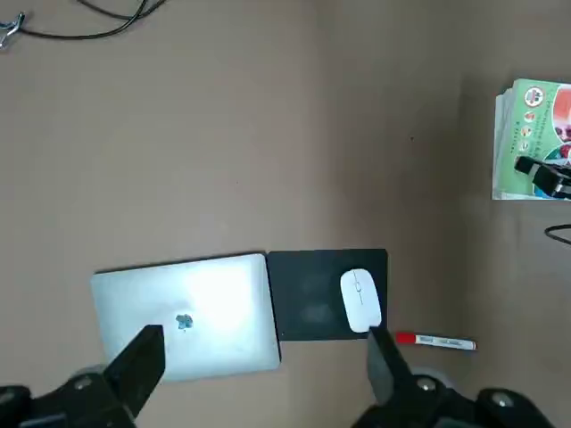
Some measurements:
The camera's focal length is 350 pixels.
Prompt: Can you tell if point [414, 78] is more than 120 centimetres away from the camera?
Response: no

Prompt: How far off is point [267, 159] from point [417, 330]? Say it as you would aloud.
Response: forty centimetres

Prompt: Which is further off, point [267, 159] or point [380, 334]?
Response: point [267, 159]

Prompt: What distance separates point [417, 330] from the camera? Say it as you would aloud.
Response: sixty-one centimetres

